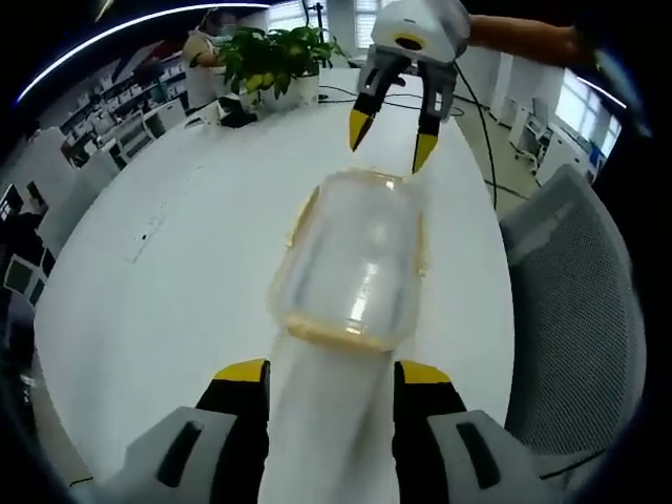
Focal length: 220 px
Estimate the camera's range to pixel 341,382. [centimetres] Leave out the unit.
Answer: 18.1
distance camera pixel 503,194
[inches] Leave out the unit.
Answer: 66.7
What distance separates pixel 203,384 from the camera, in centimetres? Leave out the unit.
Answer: 17.4
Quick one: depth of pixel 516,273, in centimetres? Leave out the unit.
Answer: 26.4
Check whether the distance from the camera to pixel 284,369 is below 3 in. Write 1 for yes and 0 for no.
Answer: 0
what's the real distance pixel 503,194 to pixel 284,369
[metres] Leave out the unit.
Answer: 2.444
